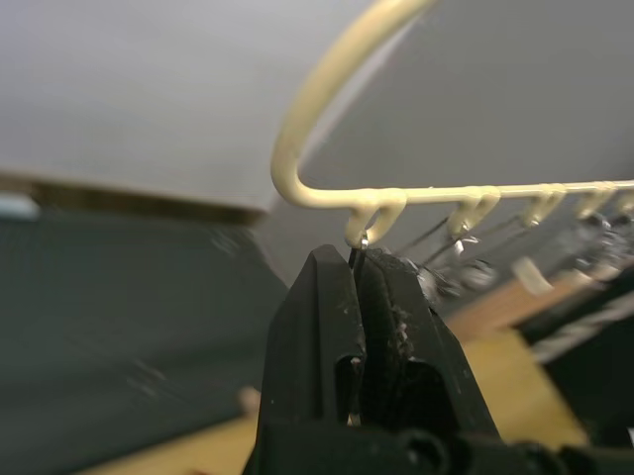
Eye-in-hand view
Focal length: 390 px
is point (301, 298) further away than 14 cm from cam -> No.
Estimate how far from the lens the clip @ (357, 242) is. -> ~9 cm.
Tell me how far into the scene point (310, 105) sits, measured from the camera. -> ~7 cm.
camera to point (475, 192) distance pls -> ~11 cm.
